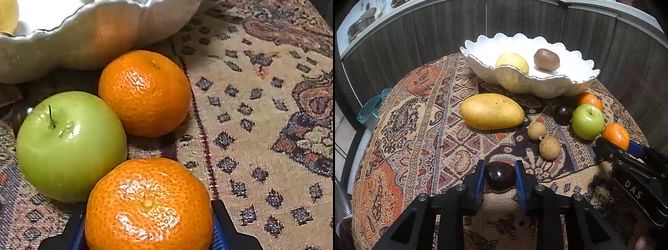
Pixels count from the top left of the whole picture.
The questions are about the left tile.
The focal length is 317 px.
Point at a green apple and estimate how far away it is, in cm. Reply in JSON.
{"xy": [69, 150], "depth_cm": 11.8}
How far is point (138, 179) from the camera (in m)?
0.101
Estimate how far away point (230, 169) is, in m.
0.150
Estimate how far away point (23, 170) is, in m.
0.127
